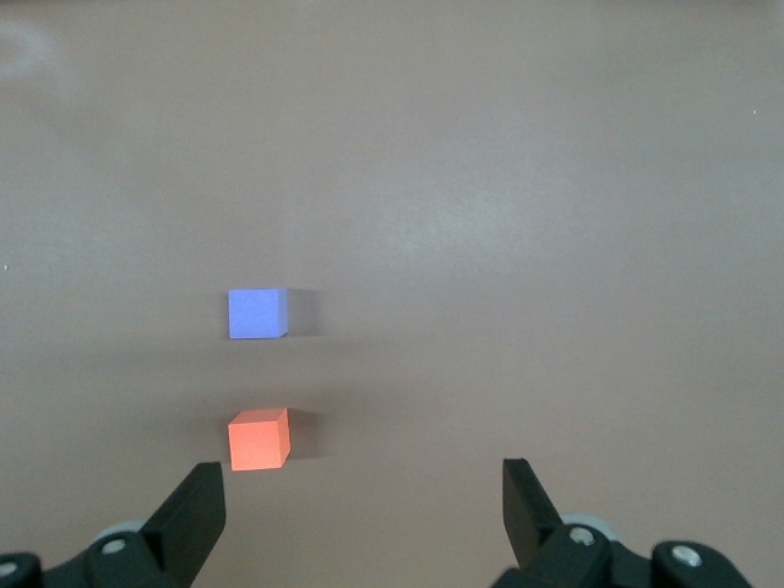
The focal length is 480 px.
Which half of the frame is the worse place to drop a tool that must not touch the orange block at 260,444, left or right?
Left
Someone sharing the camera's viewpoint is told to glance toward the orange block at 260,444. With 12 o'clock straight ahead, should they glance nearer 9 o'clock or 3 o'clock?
9 o'clock
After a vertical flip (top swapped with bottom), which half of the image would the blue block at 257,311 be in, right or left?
Left
